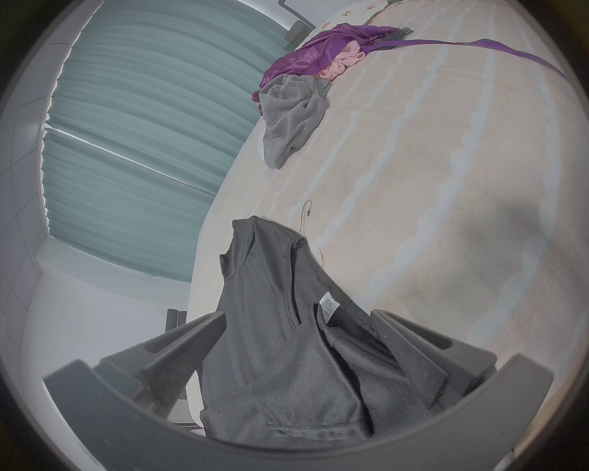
farther from lens, the point at [438, 242] or the point at [369, 213] = point at [369, 213]
estimated depth of the point at [236, 267] (mm) = 328
depth to the point at [216, 105] (mm) = 974
camera depth of the point at [327, 260] (mm) = 160
est. distance the point at [438, 242] to the point at [236, 267] (mm) = 335
measured distance the point at [327, 260] to the point at [330, 132] (mm) = 207
the point at [378, 304] depth from viewpoint (mm) = 108
